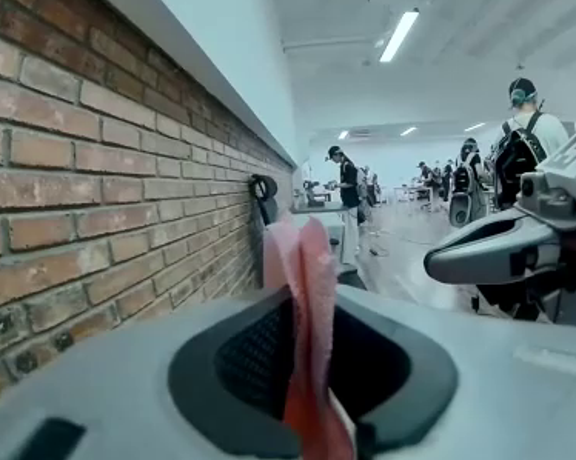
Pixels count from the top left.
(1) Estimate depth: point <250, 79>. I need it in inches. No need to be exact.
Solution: 36in
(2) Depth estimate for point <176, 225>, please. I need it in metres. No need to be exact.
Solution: 0.65m
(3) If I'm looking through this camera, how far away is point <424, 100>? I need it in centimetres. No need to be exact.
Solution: 341cm
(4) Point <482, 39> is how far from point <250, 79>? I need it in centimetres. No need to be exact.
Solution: 439cm
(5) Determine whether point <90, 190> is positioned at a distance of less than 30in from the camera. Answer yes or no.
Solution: yes
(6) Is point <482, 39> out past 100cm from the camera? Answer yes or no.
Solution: yes
